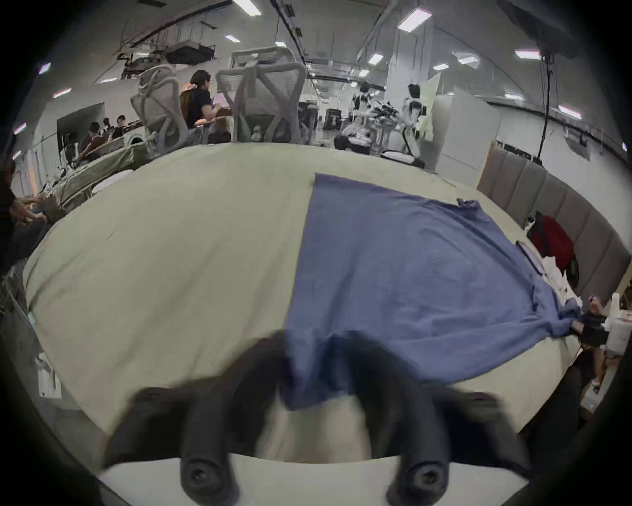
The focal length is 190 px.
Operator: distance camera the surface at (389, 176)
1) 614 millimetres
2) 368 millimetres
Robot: 1) 614 millimetres
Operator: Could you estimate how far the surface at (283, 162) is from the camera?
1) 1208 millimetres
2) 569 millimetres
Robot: 2) 569 millimetres
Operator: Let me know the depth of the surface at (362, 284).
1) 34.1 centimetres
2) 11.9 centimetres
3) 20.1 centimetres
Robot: 3) 20.1 centimetres
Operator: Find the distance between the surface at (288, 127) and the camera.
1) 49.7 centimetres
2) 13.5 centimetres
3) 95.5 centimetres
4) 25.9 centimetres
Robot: 3) 95.5 centimetres
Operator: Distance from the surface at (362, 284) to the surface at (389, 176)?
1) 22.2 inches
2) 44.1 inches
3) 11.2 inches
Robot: 1) 22.2 inches
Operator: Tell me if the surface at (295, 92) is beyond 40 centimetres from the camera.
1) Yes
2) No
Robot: 1) Yes
